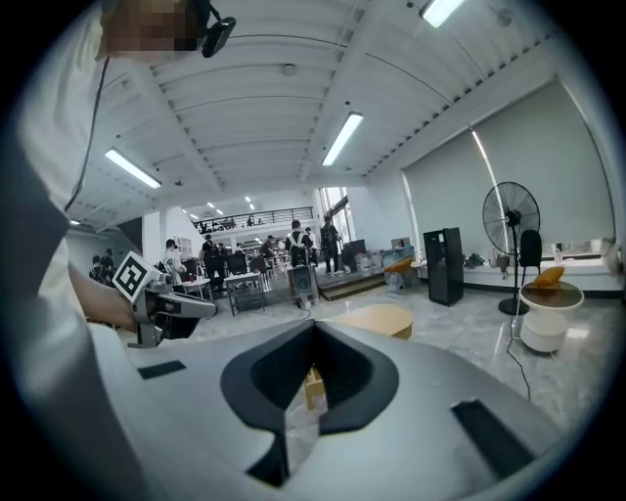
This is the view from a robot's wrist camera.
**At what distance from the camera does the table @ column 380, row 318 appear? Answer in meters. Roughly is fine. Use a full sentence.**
The table @ column 380, row 318 appears at a camera distance of 1.1 m.

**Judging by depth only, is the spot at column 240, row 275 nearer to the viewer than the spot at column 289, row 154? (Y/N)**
N

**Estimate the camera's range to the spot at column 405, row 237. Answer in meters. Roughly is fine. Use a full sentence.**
The depth at the spot at column 405, row 237 is 3.2 m.

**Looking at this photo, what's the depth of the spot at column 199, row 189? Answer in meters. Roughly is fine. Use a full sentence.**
The spot at column 199, row 189 lies at roughly 3.0 m from the camera.

